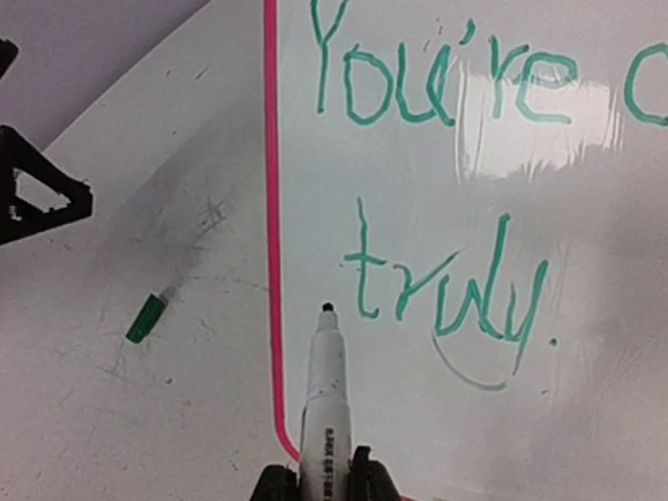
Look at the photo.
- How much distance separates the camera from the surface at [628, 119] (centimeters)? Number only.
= 16.4
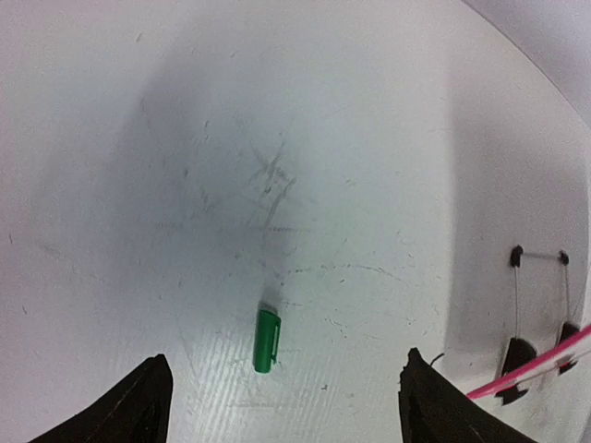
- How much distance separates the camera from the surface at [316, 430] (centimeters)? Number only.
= 19.9
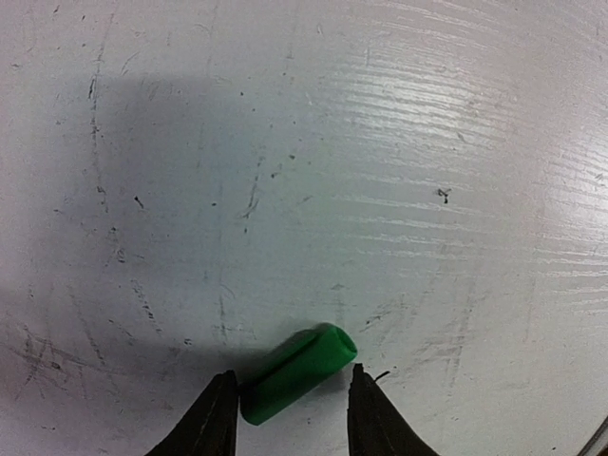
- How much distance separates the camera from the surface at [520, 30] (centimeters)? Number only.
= 6.8
